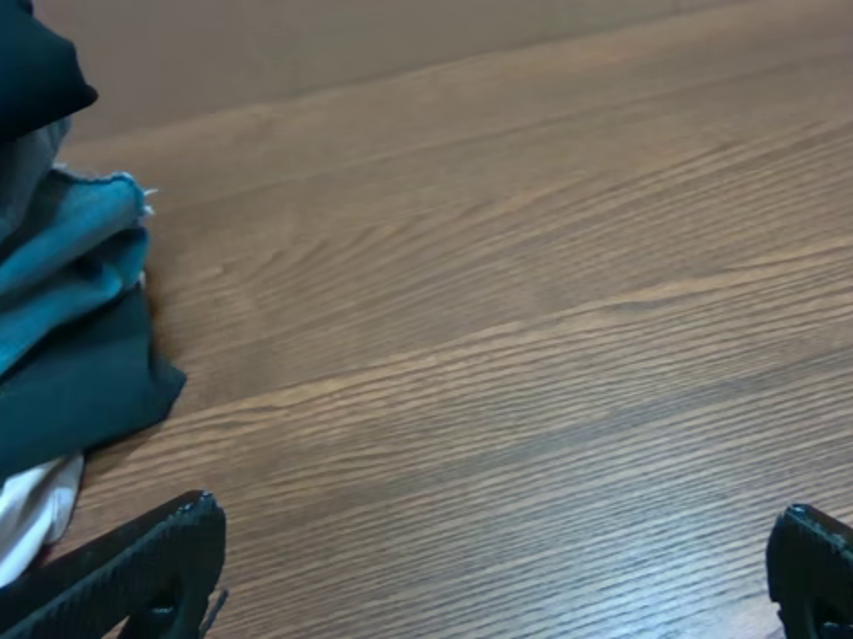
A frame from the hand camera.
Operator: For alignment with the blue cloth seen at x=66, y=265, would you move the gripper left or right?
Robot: Left.
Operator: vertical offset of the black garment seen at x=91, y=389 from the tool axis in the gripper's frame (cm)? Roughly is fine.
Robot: 7 centimeters down.
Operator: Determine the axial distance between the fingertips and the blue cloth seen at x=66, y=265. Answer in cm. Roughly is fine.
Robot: ~19 centimeters.
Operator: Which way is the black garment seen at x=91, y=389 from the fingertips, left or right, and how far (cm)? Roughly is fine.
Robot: 19 centimeters to the left.
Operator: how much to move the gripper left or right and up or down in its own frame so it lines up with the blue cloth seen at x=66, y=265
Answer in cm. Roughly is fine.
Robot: 21 centimeters to the left, then 3 centimeters down.
